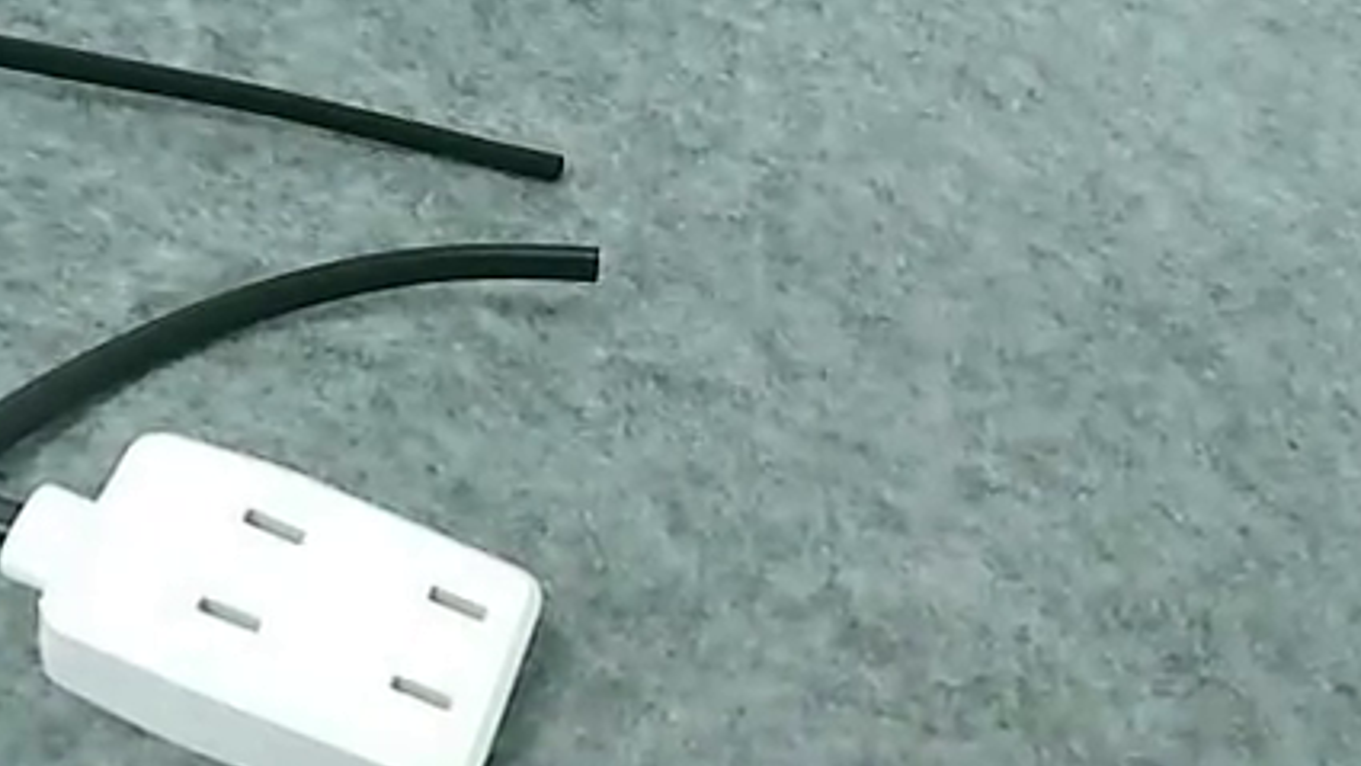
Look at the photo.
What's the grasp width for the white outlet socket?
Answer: 1.3 inches
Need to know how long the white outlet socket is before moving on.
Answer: 2.2 inches
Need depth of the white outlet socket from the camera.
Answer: 6.2 inches
